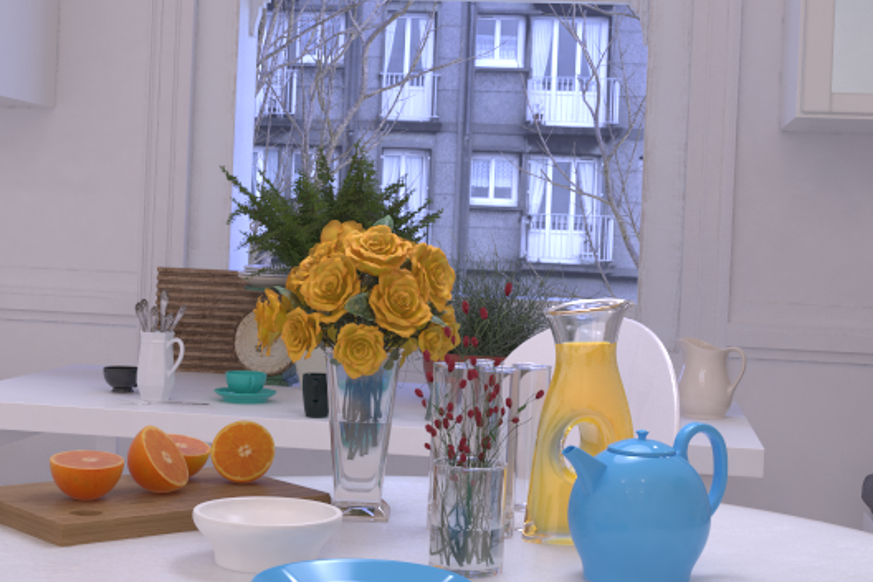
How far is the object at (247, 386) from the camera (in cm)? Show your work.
Edges: (214, 391), (270, 391)
Physical size: about 10.9 cm
Apparent size = 270 - 214 = 56 px
Focal length: about 1470 px
Distance from the camera = focal length * physical size / apparent size = 1470 * 10.9 / 56 = 286.1 cm
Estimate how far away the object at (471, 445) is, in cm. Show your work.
Edges: (503, 364), (503, 535)
Physical size: about 19.3 cm
Apparent size = 535 - 364 = 171 px
Distance from the camera = focal length * physical size / apparent size = 1470 * 19.3 / 171 = 165.9 cm
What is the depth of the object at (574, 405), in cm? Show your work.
Edges: (597, 298), (569, 543)
Physical size: about 27.2 cm
Apparent size = sqrt((597 - 569)^2 + (543 - 298)^2) = 247 px
Distance from the camera = focal length * physical size / apparent size = 1470 * 27.2 / 247 = 161.9 cm
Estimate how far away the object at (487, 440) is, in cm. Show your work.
Edges: (482, 267), (482, 576)
Physical size: about 30.4 cm
Apparent size = 576 - 267 = 309 px
Distance from the camera = focal length * physical size / apparent size = 1470 * 30.4 / 309 = 144.6 cm
